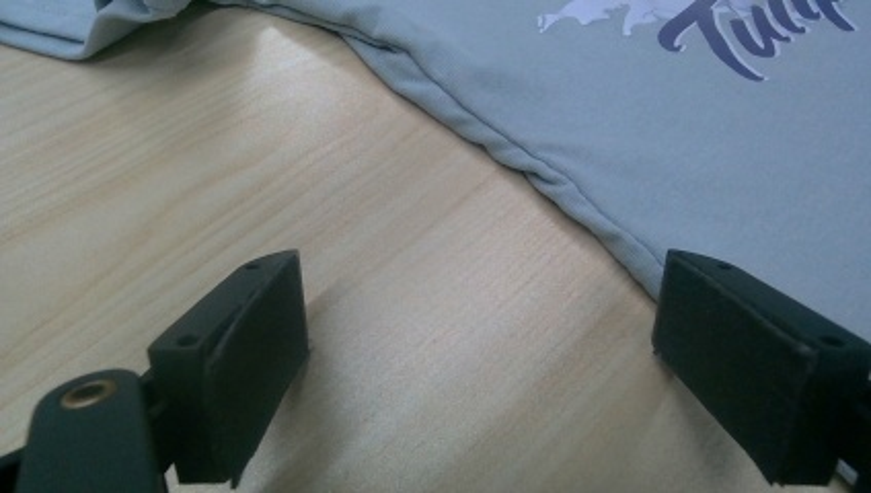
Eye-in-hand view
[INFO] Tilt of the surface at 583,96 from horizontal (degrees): 4
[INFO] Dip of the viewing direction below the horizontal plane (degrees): 61
